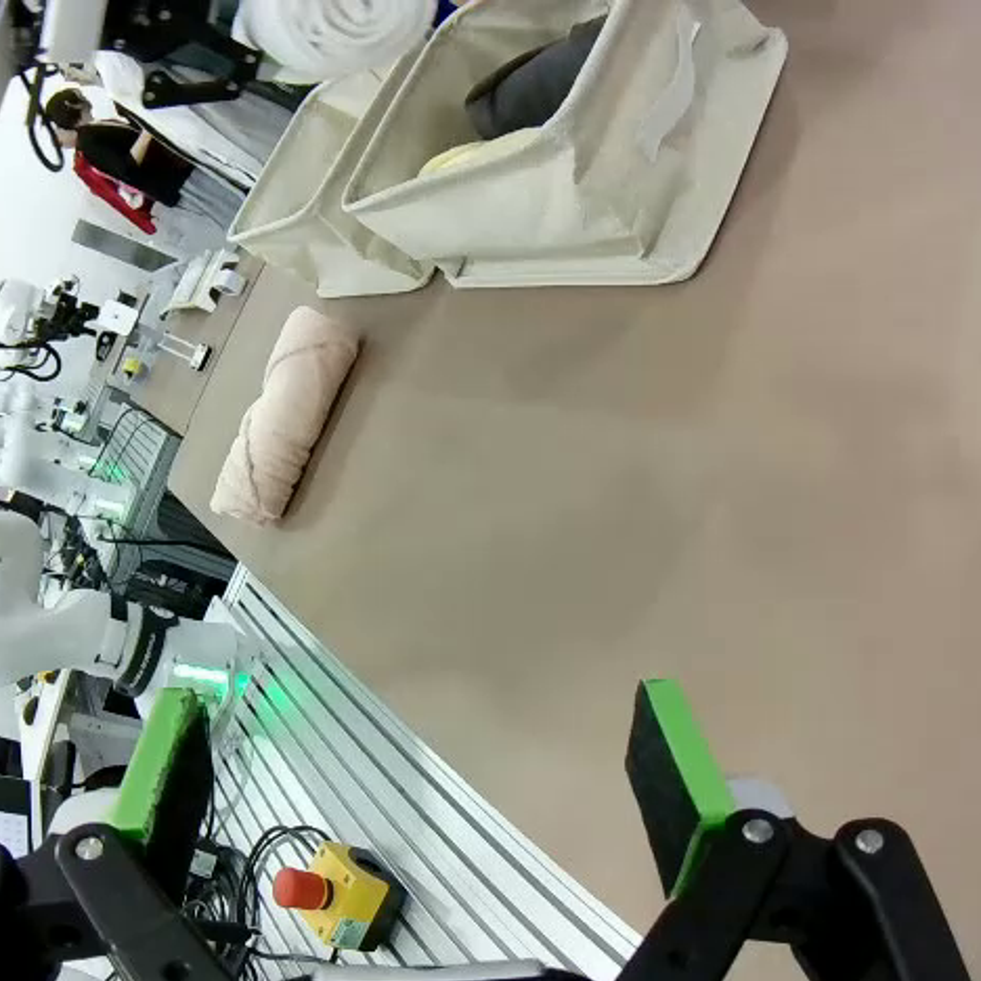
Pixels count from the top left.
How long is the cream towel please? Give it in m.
About 0.207 m.

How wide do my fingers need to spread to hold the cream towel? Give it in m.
About 0.073 m.

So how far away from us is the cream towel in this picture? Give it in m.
About 0.688 m.

